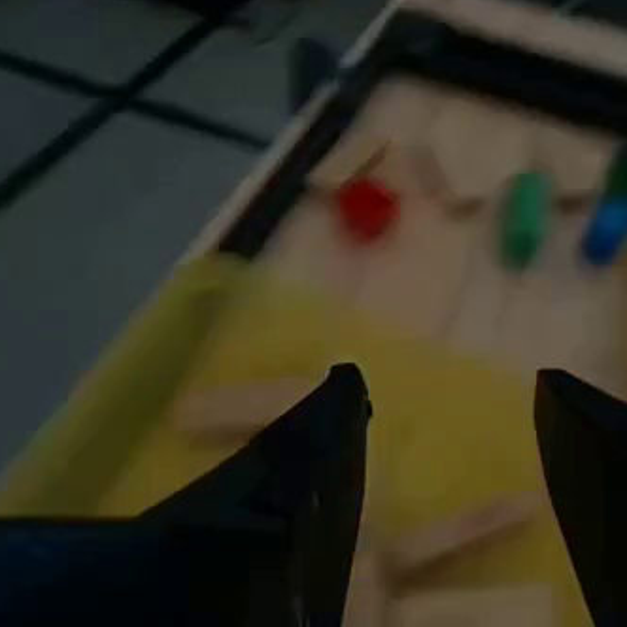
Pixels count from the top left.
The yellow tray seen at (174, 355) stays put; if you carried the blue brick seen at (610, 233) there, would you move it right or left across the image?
Left

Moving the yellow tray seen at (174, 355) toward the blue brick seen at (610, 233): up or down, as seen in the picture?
Up

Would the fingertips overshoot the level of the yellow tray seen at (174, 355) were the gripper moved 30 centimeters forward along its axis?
Yes

